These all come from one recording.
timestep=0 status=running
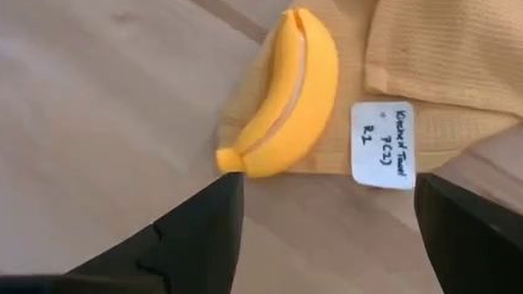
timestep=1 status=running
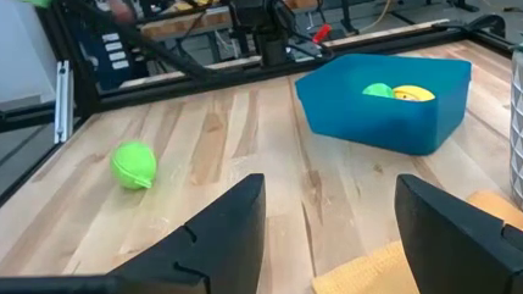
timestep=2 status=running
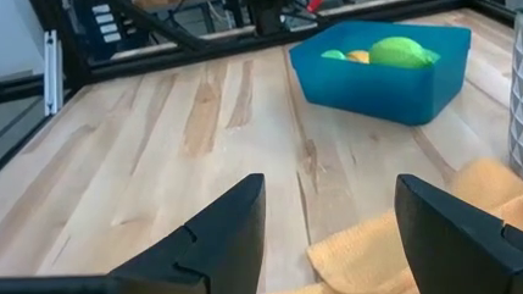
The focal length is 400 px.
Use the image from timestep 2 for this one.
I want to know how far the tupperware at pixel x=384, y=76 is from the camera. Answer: Looking through the camera, the tupperware at pixel x=384, y=76 is about 40.2 cm away.
